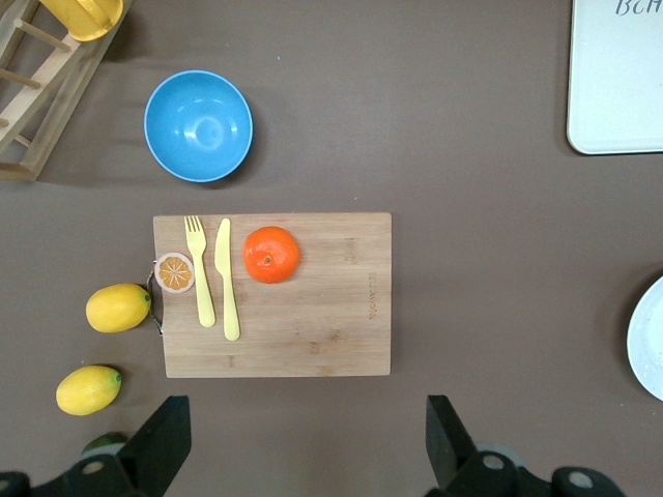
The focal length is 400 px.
Question: To close the horizontal gap between the orange near (272,254) and the gripper by moving only the orange near (272,254), should it be shifted right or left?
Answer: Right

Question: In a 180-degree rotated copy of this photo, is the gripper to the left of the orange near (272,254)?
Answer: Yes

